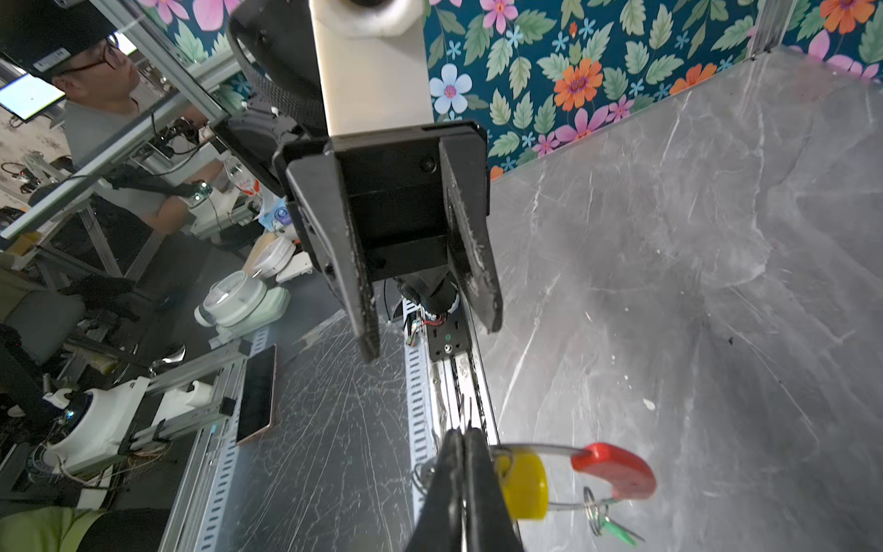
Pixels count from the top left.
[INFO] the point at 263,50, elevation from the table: 41.4 cm
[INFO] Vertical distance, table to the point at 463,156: 36.4 cm
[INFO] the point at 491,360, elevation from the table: 0.0 cm
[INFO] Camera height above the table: 44.1 cm
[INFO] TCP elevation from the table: 34.2 cm
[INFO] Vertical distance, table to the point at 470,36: 23.6 cm
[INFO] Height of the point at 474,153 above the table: 36.1 cm
